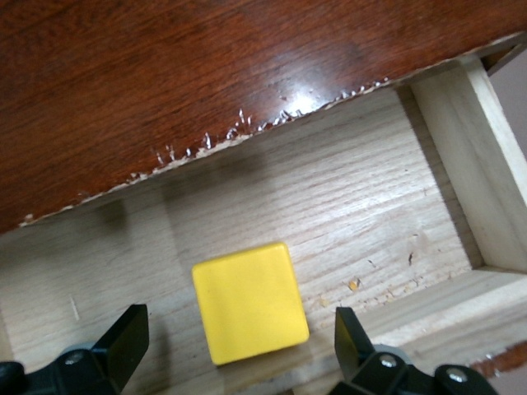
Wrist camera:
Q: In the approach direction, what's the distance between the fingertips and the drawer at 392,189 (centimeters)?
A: 5.4 centimeters
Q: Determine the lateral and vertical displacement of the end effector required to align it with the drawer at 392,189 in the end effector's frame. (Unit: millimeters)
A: 95 millimeters to the right, 60 millimeters up
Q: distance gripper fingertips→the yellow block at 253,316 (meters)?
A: 0.010 meters
